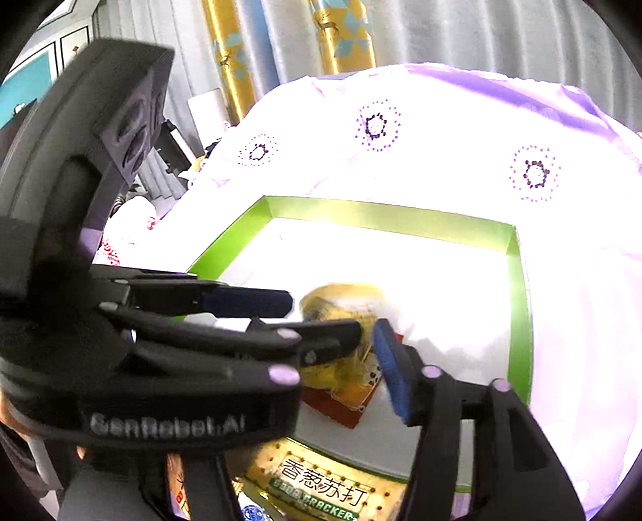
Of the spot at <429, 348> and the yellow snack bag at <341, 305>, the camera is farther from the spot at <429, 348>.
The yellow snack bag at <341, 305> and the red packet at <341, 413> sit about 3.2 inches from each other.
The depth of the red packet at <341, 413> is 5.8 inches.
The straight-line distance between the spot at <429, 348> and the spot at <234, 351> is 6.6 inches.
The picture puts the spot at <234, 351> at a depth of 2.4 inches.
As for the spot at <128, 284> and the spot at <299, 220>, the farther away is the spot at <299, 220>.
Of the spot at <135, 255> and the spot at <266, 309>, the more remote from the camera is the spot at <135, 255>.
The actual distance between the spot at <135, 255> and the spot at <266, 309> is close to 15.5 inches.
